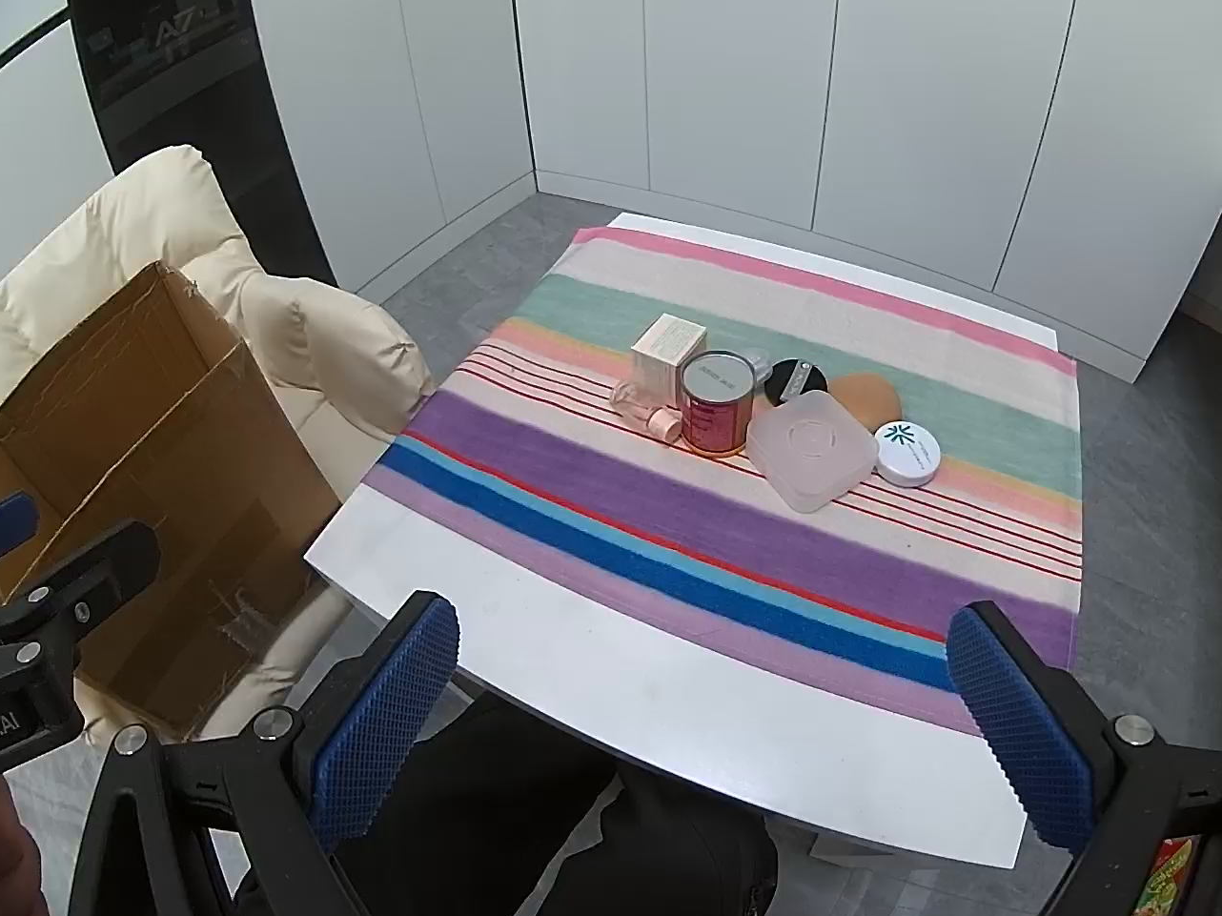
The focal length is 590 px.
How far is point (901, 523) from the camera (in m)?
0.412
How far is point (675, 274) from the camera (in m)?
0.612
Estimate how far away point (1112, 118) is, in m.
0.818
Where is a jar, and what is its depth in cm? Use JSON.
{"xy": [718, 404], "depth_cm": 41.1}
